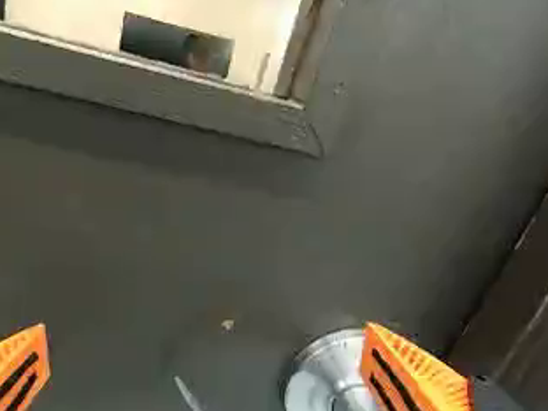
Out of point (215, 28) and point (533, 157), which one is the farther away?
point (533, 157)
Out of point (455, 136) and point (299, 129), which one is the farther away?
point (455, 136)
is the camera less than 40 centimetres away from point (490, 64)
yes
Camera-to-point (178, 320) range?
24.2 centimetres
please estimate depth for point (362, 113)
22.7 centimetres
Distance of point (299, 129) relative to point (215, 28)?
6.3 centimetres
